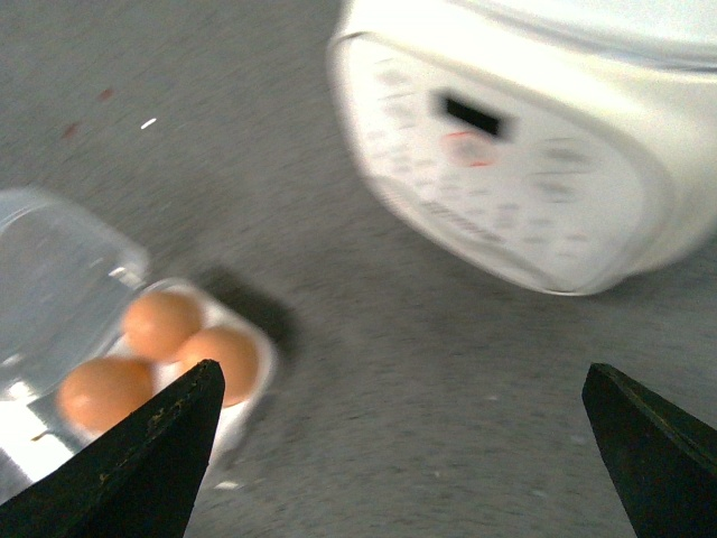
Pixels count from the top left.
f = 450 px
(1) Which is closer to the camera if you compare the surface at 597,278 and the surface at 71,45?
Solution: The surface at 597,278.
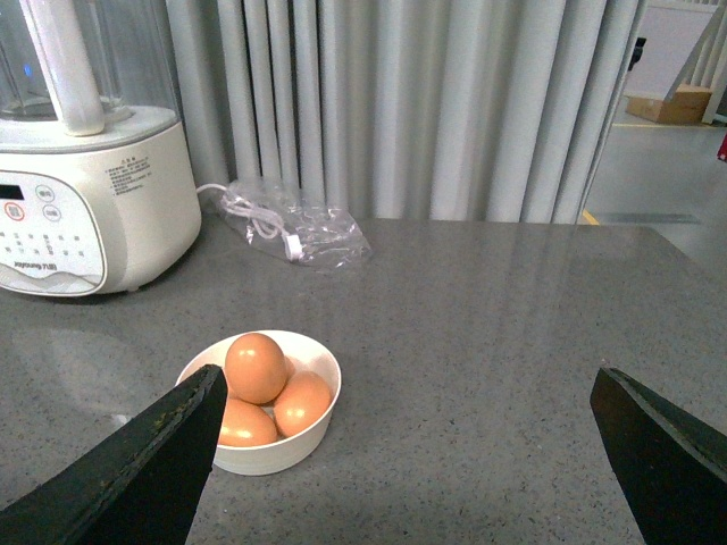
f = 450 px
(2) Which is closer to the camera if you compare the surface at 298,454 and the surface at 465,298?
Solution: The surface at 298,454.
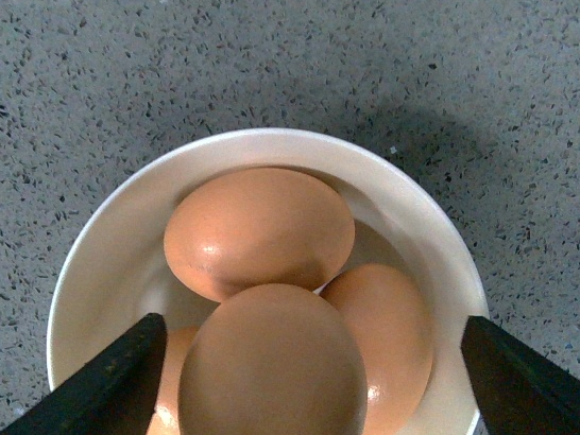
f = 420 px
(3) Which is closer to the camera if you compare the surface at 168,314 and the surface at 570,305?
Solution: The surface at 168,314.
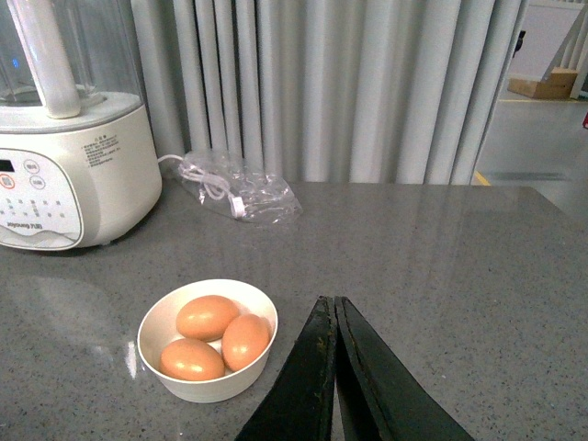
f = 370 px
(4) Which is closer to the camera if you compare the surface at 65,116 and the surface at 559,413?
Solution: The surface at 559,413.
